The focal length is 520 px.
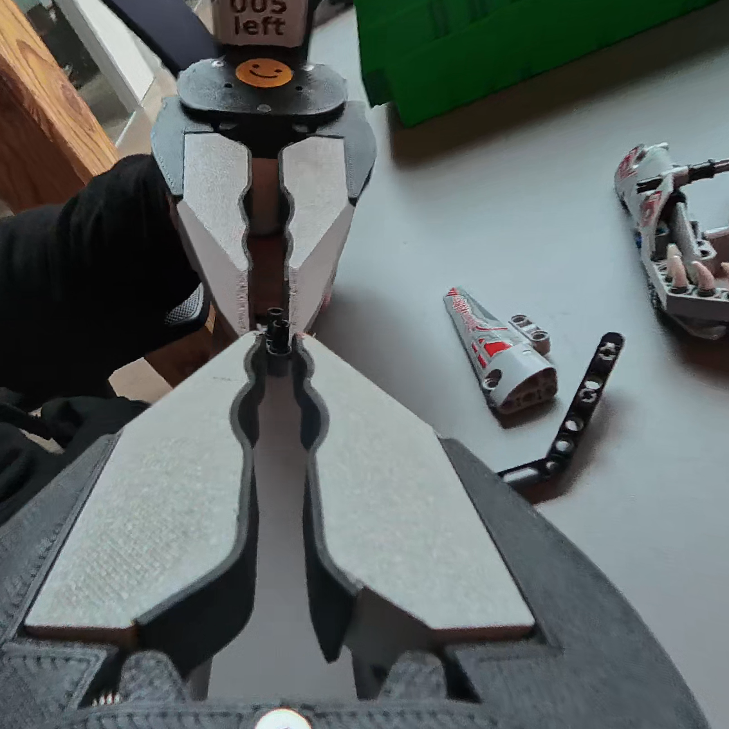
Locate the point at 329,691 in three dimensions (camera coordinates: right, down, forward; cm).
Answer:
(-1.3, 10.8, 16.6)

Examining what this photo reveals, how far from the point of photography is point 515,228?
0.293 m

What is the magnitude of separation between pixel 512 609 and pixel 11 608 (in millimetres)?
64

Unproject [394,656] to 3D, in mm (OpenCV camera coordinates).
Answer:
(3, 38, 68)

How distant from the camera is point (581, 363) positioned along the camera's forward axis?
8.75 inches

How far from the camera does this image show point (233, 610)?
69 millimetres

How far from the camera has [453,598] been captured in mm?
69

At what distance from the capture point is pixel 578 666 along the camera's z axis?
64 millimetres

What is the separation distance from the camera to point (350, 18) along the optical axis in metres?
0.670

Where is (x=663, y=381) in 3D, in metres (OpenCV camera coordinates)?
(0.103, 0.007, 0.206)

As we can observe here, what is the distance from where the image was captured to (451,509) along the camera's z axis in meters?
0.083

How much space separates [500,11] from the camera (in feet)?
1.161

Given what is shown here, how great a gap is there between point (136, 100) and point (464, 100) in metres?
4.554

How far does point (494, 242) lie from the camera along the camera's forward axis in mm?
291
